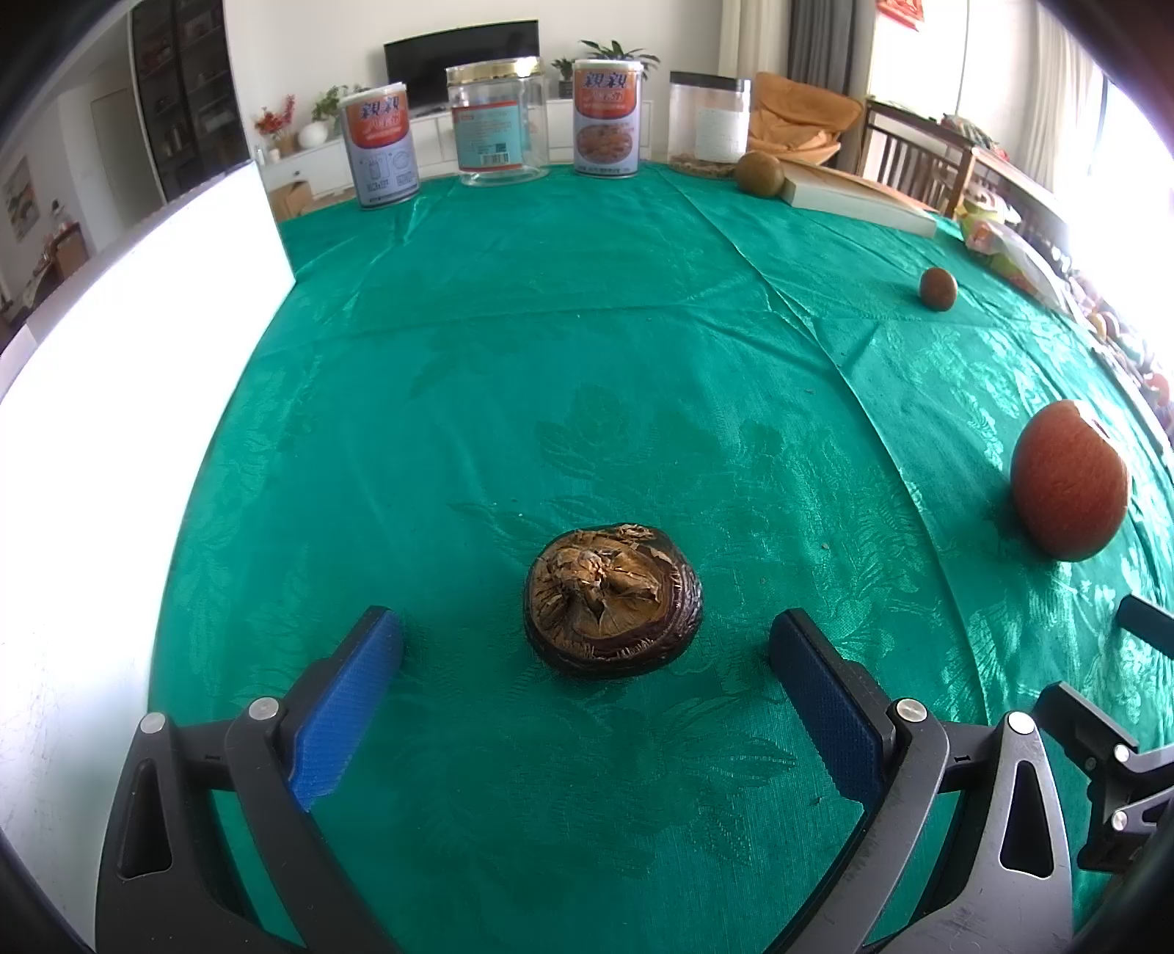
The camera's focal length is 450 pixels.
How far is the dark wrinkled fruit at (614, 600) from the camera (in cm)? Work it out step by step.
Real span ≈ 4.0 cm
Edge pixels: (523, 609), (700, 593)
Span in the image = √((700 - 523)² + (609 - 593)²) = 178 px
Distance from the camera = focal length · real span / span in the image = 450 · 4.0 / 178 = 10.1 cm
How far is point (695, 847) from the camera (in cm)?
7.8
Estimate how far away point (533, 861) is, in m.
0.077
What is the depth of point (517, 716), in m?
0.100
